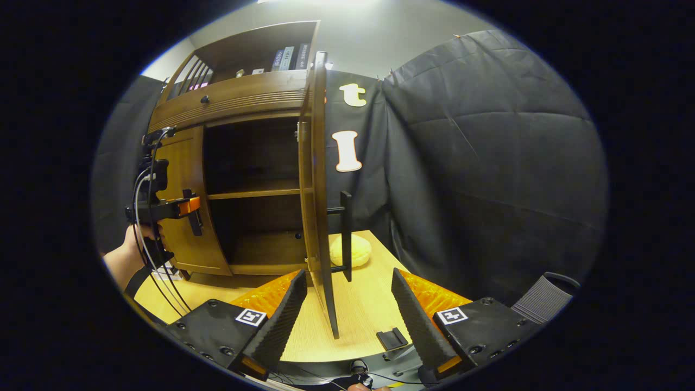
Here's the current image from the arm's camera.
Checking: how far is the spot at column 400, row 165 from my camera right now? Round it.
104 cm
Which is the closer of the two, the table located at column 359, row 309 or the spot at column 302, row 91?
the spot at column 302, row 91
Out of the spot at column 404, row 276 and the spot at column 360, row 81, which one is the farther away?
the spot at column 360, row 81
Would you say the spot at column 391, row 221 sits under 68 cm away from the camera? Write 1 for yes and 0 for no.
0
